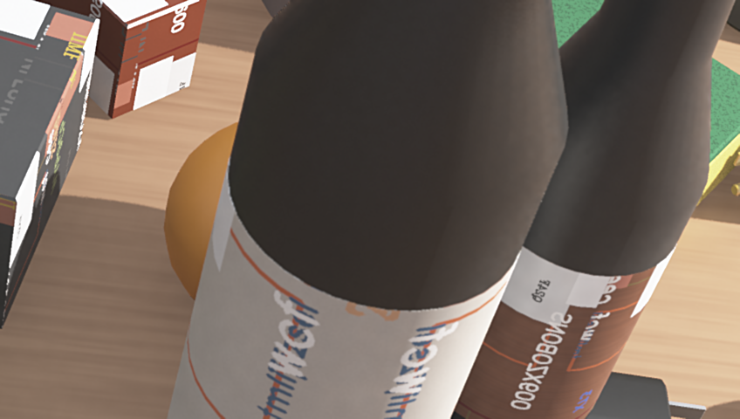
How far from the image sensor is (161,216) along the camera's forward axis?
2.049 feet

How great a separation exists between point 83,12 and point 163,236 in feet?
0.290

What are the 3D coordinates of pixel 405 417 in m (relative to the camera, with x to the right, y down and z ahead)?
(0.009, 0.053, 0.449)

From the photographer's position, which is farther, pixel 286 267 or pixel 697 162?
pixel 697 162

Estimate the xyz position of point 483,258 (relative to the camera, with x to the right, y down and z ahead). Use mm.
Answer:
(26, 11, 410)

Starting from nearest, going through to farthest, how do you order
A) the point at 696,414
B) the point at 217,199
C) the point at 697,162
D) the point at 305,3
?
1. the point at 305,3
2. the point at 697,162
3. the point at 217,199
4. the point at 696,414

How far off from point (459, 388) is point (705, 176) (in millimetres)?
91

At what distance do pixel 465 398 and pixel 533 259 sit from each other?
0.065 m

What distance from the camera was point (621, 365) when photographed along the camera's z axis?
625 mm

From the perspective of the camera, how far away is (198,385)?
18.37 inches

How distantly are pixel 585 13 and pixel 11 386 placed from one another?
27.6cm

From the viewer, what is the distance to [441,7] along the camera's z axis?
371 mm

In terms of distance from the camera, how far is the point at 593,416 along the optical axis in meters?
0.582

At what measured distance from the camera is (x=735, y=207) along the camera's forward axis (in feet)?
2.290

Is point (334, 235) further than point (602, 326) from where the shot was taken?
No

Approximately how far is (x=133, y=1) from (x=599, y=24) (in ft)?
0.737

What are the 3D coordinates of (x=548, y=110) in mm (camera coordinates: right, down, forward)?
(40, -22, 398)

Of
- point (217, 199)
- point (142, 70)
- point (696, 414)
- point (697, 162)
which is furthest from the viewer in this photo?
point (142, 70)

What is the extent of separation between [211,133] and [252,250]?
0.244 m

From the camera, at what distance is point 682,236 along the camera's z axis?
67.9 centimetres

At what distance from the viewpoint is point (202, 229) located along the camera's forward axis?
55.7 cm

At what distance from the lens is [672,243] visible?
0.493m

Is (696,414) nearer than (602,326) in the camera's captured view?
No
